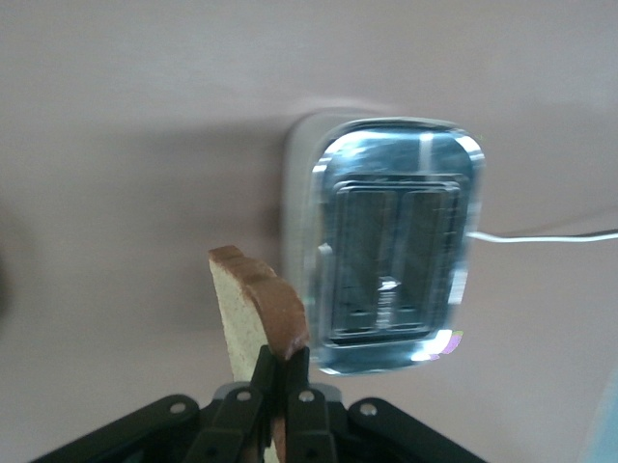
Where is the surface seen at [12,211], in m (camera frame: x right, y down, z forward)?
(-0.347, -0.025, 0.429)

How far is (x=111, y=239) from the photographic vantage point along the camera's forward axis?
461 mm

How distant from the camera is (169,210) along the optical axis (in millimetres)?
463

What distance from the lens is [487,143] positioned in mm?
514

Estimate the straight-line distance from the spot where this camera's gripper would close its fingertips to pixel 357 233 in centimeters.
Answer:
18.2

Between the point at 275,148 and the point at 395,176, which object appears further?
the point at 275,148

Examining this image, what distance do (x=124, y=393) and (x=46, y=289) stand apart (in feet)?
0.610

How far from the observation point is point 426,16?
1.453 feet

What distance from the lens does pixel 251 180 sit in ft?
1.541

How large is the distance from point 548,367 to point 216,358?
0.601 meters

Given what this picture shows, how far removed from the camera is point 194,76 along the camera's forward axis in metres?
0.418

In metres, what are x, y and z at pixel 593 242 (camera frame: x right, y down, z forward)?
(0.463, 0.016, 0.608)

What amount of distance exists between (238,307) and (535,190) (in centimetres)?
54.0

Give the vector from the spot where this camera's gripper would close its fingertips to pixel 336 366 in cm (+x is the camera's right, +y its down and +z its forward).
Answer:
(3.5, 7.1, 20.3)

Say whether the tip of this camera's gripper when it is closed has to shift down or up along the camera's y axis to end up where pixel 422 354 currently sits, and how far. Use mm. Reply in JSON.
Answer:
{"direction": "down", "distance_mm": 66}

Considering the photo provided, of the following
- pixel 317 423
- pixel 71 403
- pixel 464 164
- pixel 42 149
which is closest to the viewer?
pixel 317 423

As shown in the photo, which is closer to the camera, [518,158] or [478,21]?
[478,21]

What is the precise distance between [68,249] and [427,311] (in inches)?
16.81

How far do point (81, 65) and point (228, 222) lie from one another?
23.2cm

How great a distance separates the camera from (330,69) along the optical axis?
1.453ft

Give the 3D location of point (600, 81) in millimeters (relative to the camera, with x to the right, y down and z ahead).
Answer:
(400, -210, 514)

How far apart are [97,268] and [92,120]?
0.599 feet

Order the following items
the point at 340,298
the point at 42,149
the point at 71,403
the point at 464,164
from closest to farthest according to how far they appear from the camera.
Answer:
the point at 464,164 → the point at 340,298 → the point at 42,149 → the point at 71,403

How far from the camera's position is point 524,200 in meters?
0.557

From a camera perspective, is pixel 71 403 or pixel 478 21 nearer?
pixel 478 21

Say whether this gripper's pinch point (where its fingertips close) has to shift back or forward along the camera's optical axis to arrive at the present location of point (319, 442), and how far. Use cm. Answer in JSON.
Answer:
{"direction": "back", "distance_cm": 7.4}

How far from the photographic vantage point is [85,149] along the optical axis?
0.421 meters
